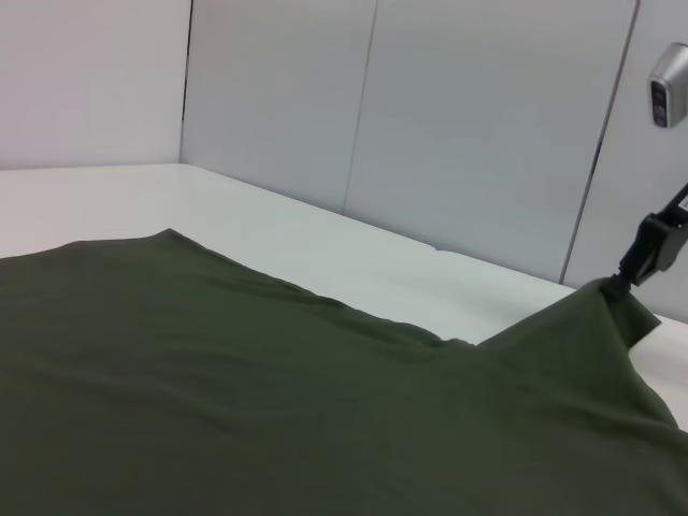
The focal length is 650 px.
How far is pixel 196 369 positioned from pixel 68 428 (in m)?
0.119

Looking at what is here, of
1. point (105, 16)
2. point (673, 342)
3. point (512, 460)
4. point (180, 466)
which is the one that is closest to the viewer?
point (180, 466)

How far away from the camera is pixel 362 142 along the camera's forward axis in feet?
3.534

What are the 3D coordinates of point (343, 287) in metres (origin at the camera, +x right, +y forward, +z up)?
(0.008, 0.774, -0.030)

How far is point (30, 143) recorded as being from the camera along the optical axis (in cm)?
106.1

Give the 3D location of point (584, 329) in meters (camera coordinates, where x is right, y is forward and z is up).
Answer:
(0.242, 0.644, -0.065)

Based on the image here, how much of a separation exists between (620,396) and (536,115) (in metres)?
0.465

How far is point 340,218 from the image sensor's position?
110.5 centimetres

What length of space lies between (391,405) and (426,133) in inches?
23.15

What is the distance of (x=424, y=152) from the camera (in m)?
1.020

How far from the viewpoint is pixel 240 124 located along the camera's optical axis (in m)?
1.212

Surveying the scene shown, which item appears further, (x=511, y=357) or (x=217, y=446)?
(x=511, y=357)

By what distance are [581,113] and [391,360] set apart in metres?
0.490

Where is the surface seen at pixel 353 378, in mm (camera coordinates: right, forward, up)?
(14, 556, -99)

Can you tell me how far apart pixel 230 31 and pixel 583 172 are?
0.662 metres

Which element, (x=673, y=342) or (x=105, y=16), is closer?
(x=673, y=342)

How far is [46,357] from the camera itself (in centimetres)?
51.4

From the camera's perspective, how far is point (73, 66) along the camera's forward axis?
107.7 cm

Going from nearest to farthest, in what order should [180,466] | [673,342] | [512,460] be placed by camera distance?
[180,466]
[512,460]
[673,342]

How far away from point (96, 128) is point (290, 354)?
0.743 meters

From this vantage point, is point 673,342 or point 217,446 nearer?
point 217,446

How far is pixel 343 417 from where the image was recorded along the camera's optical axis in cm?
49.4

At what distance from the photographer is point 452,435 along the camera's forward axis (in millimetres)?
493
